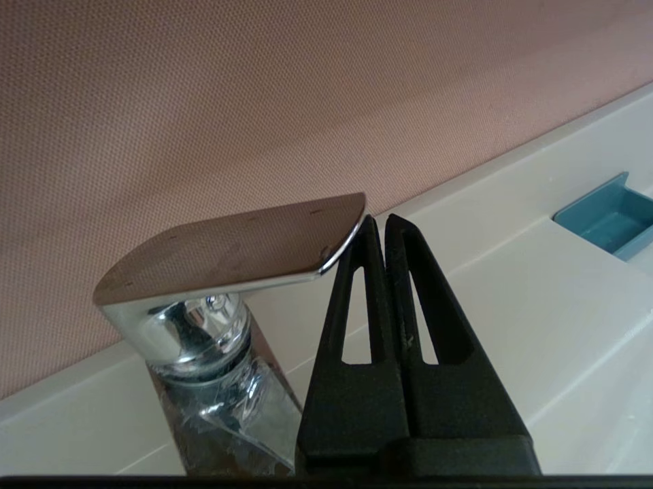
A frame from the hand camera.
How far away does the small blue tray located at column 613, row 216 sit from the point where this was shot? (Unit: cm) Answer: 43.8 centimetres from the camera.
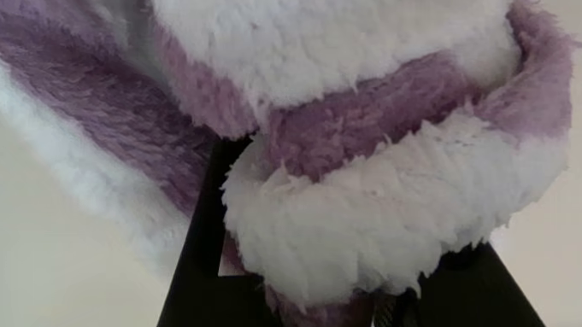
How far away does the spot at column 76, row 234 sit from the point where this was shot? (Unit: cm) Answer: 20.9 centimetres from the camera.
